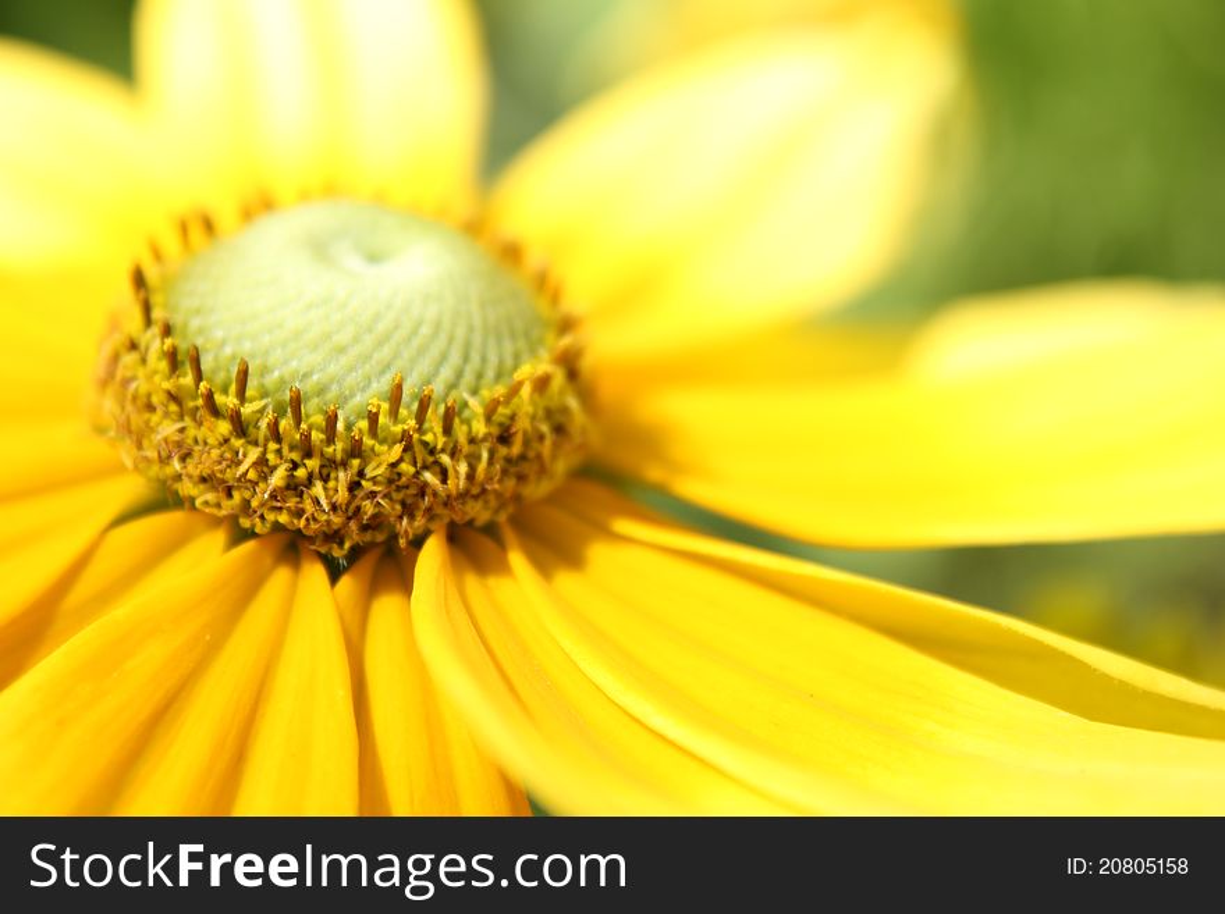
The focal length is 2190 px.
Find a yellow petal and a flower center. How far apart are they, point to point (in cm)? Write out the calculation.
Yellow petal: at (738, 182), depth ≈ 11.3 cm
Flower center: at (344, 376), depth ≈ 8.5 cm
Offset in the image plane ≈ 2.0 cm
Depth offset = 11.3 − 8.5 = 2.8 cm
Total distance = √(offset in the image plane² + depth offset²) = √(2.0² + 2.8²) = 3.4 cm
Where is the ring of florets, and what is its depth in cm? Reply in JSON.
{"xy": [333, 447], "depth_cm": 8.4}
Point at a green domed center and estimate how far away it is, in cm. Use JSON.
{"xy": [354, 306], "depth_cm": 8.6}
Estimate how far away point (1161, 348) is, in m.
0.10
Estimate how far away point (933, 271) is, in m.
0.13
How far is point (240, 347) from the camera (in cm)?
8.6
